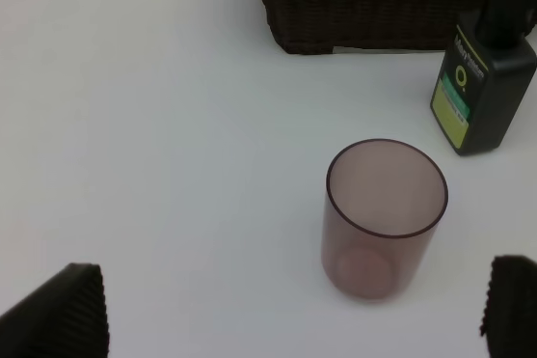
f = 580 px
**Question:** If the robot visits the bottle at pixel [490, 64] first and then the cup at pixel [387, 190], which way does it travel between them, right or left?
**Answer:** Left

**Question:** If the wrist camera were rolled a full turn about its viewing axis before the shot, which side of the cup at pixel [387, 190] would the bottle at pixel [490, 64] appear on, right or left?
**Answer:** Right

